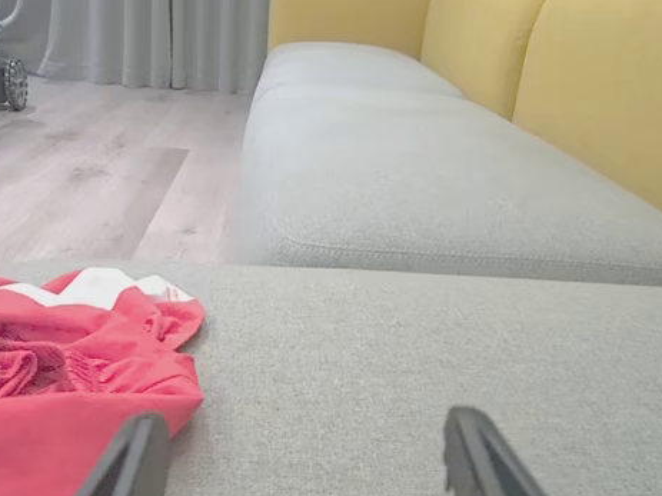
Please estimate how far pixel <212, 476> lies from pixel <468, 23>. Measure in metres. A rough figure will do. 2.19
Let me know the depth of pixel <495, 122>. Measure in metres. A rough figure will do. 1.42
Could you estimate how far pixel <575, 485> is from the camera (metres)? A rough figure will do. 0.31
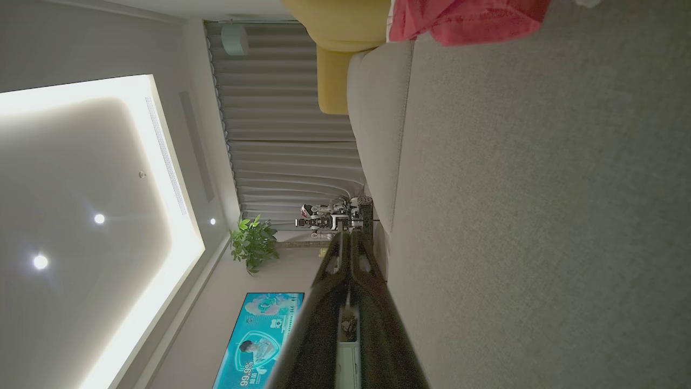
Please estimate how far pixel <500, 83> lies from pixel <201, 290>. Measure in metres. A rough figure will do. 4.04
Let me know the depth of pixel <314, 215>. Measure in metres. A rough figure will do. 3.41
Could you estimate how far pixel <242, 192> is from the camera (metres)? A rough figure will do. 4.42
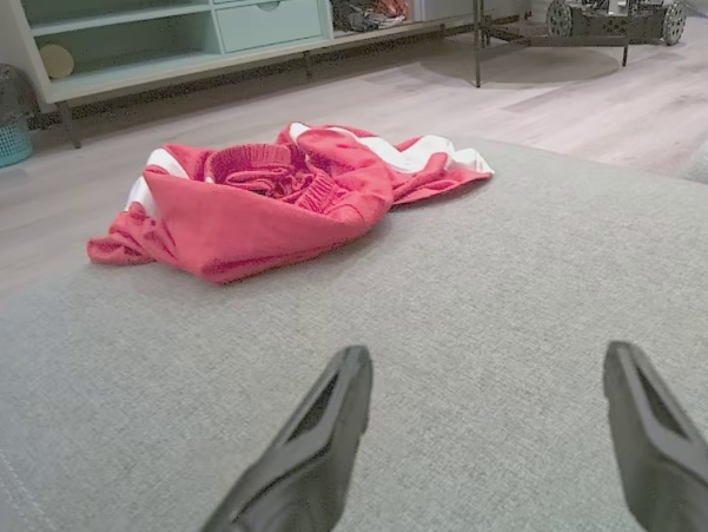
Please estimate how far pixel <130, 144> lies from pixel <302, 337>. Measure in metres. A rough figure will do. 1.84
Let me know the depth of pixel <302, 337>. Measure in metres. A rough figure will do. 0.31
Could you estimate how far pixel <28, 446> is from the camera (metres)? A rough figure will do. 0.31
